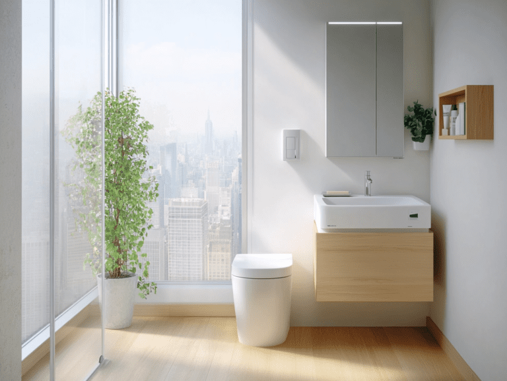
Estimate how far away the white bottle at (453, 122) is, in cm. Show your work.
Edge pixels: (455, 109), (451, 135)
Real size ≈ 14.2 cm
Size in the image = √((455 - 451)² + (135 - 109)²) = 26 px
Focal length ≈ 480 px
Distance = focal length · real size / size in the image = 480 · 14.2 / 26 = 262.2 cm
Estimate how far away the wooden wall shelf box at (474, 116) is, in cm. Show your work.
Edge pixels: (438, 113), (493, 112)
Real size ≈ 26.9 cm
Size in the image = √((493 - 438)² + (113 - 112)²) = 55 px
Distance = focal length · real size / size in the image = 480 · 26.9 / 55 = 234.8 cm
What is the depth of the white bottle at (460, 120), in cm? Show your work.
Edge pixels: (460, 102), (460, 134)
Real size ≈ 16.9 cm
Size in the image = 134 - 102 = 32 px
Distance = focal length · real size / size in the image = 480 · 16.9 / 32 = 253.5 cm
